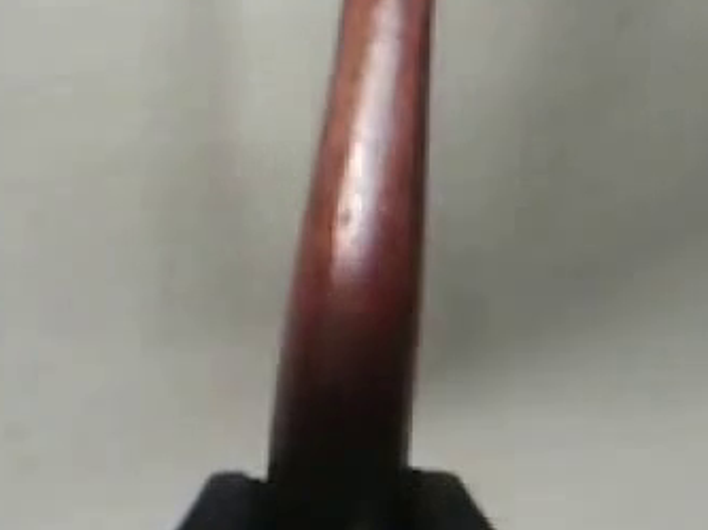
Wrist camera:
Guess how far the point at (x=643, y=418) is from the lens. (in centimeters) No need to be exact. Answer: 17
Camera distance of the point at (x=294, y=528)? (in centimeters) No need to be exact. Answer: 10
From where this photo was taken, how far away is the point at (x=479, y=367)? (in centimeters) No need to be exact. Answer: 15
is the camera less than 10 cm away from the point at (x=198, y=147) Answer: No
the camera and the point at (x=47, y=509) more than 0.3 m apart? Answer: No
